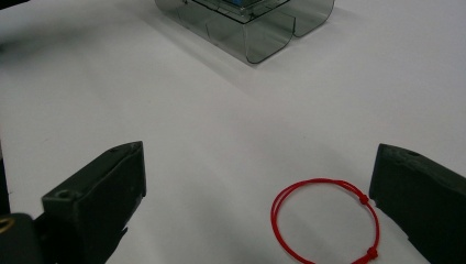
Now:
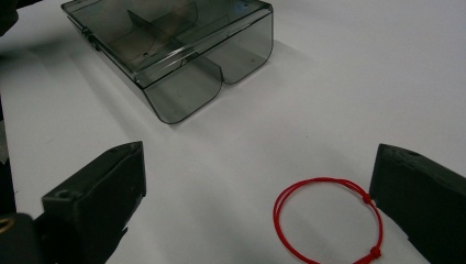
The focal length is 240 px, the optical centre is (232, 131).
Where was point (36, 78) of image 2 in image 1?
[31, 77]
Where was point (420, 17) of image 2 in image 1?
[416, 19]
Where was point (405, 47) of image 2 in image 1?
[401, 49]
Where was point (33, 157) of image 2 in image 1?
[28, 157]
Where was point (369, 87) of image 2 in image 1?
[366, 88]
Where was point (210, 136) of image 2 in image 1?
[208, 137]
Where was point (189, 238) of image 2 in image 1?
[187, 239]
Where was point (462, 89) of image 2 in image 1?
[457, 91]
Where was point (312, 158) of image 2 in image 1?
[310, 159]
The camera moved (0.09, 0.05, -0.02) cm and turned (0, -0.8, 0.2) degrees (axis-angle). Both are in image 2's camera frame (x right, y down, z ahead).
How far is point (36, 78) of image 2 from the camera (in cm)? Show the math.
Same point in image 1: (31, 77)
Lens distortion: small
Without the rotation = (31, 77) rotated by (0, 0.8, -0.2) degrees = (36, 78)
Disparity in x = 36 - 36 = 0 px, too small to triangulate
Depth by eye ≈ 26.8 cm
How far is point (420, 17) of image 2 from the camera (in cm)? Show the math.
Same point in image 1: (416, 19)
Lens distortion: small
Without the rotation = (416, 19) rotated by (0, 0.8, -0.2) degrees = (421, 17)
Disparity in x = 421 - 420 = 1 px, too small to triangulate
Depth by eye ≈ 24.0 cm
